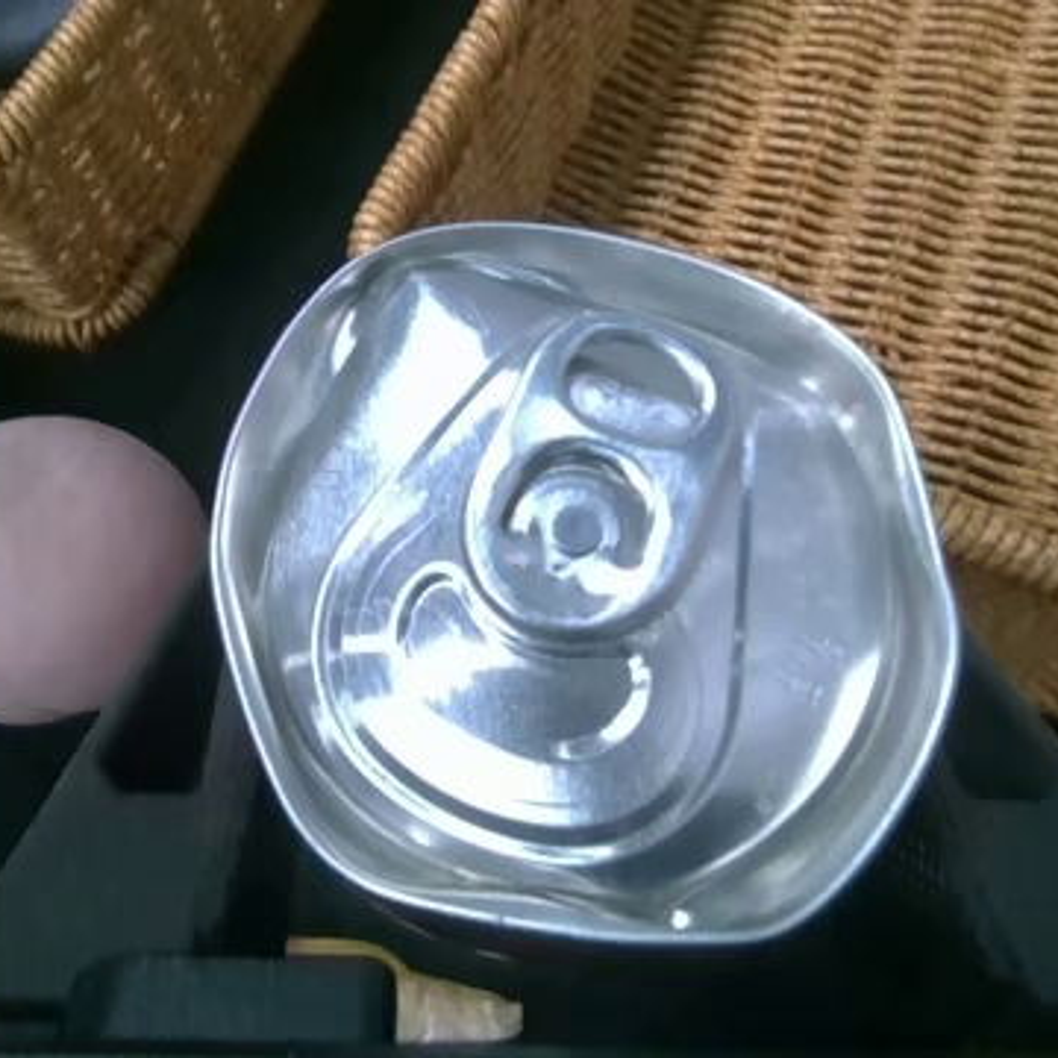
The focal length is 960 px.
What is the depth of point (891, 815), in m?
0.08
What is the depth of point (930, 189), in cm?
23.7
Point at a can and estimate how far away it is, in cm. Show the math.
Pixel: (589, 627)
Endpoints: (215, 521), (956, 652)
Size in the image = sqrt((956 - 215)**2 + (652 - 521)**2) = 752 px
Physical size ~ 7.1 cm
Distance = focal length * physical size / size in the image = 960 * 7.1 / 752 = 9.1 cm
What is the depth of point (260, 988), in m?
0.07
